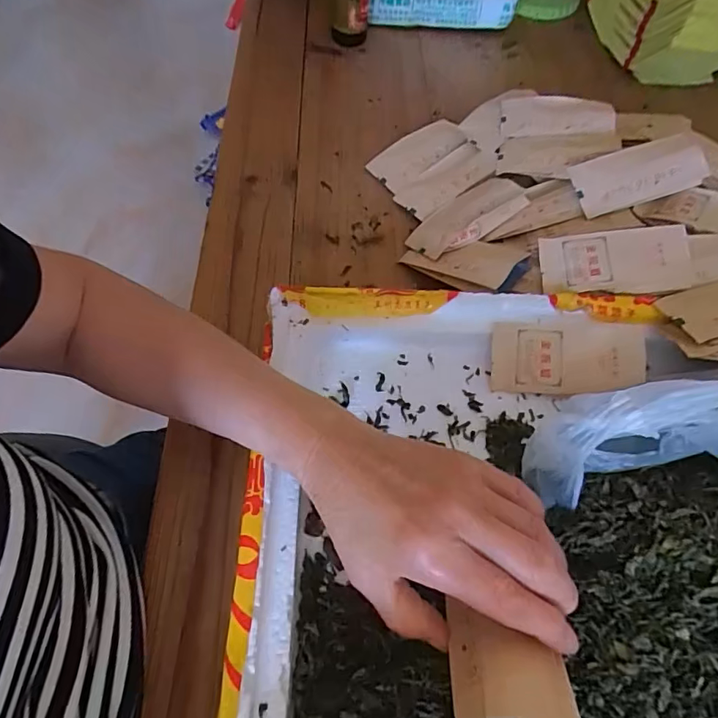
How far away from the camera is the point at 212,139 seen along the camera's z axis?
1346 millimetres

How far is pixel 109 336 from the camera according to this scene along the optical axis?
305 mm

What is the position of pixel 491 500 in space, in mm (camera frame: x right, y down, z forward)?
(65, 69, 244)

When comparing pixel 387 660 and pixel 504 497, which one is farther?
pixel 387 660

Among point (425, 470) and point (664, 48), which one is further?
point (664, 48)

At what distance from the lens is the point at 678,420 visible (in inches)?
10.72

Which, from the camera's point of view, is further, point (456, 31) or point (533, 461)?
point (456, 31)

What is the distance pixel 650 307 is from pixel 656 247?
0.157 ft

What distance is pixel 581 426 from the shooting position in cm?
28.4

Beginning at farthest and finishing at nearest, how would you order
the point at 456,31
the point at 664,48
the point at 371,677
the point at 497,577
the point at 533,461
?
the point at 456,31, the point at 664,48, the point at 533,461, the point at 371,677, the point at 497,577

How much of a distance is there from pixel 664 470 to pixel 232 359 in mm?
274

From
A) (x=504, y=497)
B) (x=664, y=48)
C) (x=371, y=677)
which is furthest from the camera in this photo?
(x=664, y=48)

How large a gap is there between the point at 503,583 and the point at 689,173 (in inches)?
15.88

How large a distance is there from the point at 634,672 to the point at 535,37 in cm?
71.5

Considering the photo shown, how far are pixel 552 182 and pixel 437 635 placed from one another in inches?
15.83

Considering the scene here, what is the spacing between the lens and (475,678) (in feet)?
0.72

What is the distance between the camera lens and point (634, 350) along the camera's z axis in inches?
14.56

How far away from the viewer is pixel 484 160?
1.636 feet

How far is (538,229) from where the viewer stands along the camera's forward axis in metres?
0.45

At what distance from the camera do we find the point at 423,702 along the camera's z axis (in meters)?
0.27

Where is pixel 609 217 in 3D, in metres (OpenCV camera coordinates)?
(0.220, -0.124, 0.438)

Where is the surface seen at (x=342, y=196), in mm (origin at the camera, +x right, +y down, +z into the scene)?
(-17, -163, 500)

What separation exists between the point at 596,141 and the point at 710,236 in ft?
0.46
